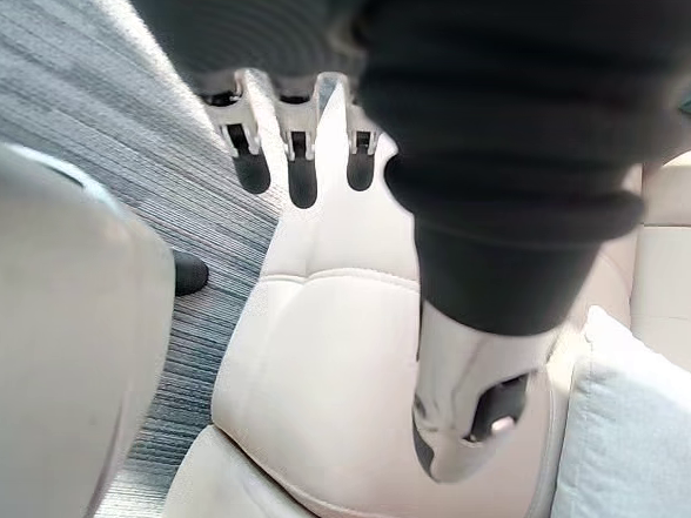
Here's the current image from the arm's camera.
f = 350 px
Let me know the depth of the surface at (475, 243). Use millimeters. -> about 63 mm
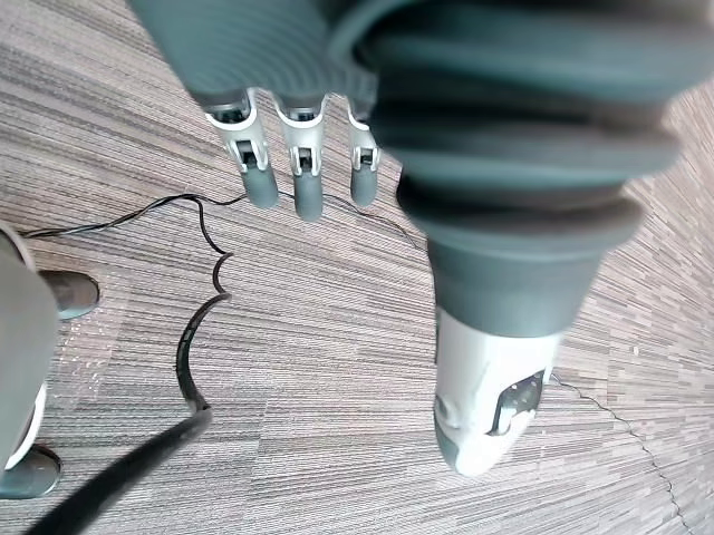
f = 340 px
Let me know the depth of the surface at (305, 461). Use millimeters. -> about 655 mm
